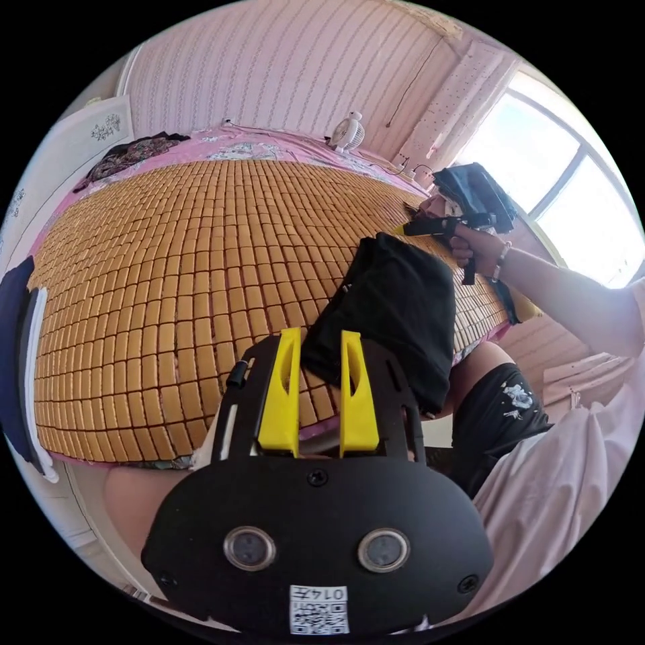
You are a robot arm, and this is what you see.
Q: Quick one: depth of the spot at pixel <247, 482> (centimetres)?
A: About 4.2 cm.
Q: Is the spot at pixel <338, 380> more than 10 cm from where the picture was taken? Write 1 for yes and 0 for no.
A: 1
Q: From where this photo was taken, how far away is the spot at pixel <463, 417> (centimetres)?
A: About 27.7 cm.
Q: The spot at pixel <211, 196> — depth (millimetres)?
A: About 310 mm.
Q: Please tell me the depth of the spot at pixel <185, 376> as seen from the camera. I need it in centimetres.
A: About 16.3 cm.
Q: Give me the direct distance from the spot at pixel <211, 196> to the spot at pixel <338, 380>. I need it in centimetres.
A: About 45.0 cm.
